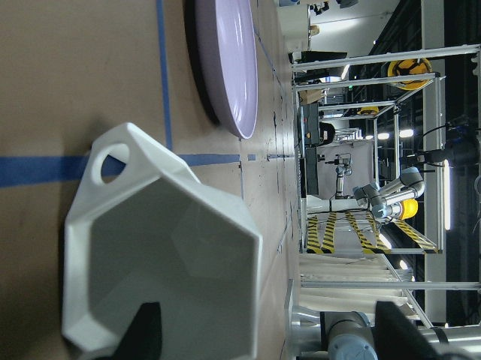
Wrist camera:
What forward advance puts the fingertips level with the plate seen at [226, 40] in millimetres? 264 mm
You're looking through the wrist camera. How would you move to aim straight at the plate seen at [226, 40] in millimetres? left: 31 mm and up: 194 mm
